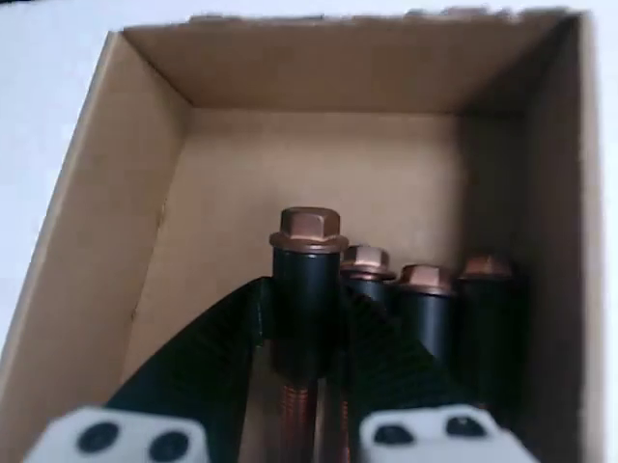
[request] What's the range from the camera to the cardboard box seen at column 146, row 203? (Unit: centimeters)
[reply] 17.7cm.
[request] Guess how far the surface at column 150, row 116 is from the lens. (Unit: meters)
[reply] 0.173m.
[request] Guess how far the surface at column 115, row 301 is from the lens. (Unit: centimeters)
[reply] 16.5cm.
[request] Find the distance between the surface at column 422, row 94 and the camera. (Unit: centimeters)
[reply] 16.1cm.
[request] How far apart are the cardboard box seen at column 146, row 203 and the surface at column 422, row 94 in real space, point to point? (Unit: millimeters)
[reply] 116mm.
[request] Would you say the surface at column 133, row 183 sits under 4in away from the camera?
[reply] No.
